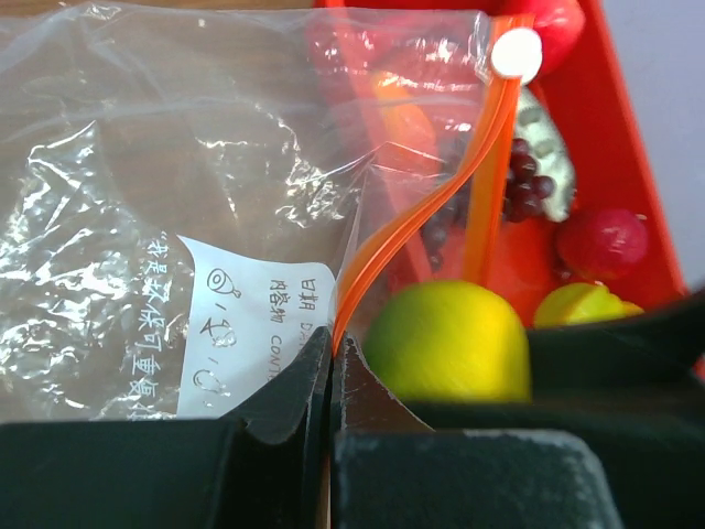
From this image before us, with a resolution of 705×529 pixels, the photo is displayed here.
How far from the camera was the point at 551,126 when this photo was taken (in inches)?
15.83

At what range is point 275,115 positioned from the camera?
1.091 feet

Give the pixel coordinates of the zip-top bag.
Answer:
(165, 165)

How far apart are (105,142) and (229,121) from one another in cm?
8.5

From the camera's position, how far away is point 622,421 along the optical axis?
0.101 metres

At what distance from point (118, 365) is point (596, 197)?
1.479ft

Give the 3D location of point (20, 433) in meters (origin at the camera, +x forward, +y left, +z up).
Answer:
(0.033, 0.026, -0.013)

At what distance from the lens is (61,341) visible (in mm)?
261

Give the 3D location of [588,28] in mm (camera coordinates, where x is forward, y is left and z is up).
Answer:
(397, -214, 224)

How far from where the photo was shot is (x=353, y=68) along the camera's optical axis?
0.324 metres

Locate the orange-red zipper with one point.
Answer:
(427, 208)

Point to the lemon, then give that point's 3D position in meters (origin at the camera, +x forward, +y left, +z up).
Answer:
(447, 342), at (0.147, -0.030, -0.025)

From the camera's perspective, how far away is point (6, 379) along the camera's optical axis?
0.243 metres

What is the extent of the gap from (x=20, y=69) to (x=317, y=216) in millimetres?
209

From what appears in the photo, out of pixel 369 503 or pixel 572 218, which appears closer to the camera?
pixel 369 503

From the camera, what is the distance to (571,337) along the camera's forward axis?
0.559 ft

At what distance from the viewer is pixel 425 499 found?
30 mm

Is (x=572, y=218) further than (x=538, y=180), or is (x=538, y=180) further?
(x=572, y=218)

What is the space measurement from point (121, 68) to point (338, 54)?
0.504ft

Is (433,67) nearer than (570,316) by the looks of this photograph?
Yes
